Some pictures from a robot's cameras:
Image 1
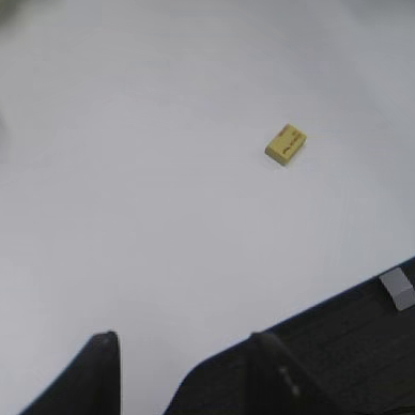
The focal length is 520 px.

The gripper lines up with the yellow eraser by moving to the right.
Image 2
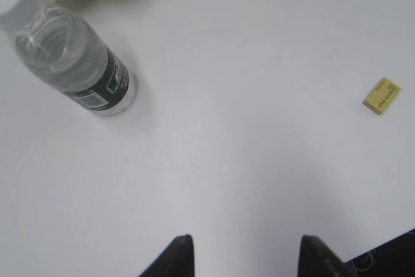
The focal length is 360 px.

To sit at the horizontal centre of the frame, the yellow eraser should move left.
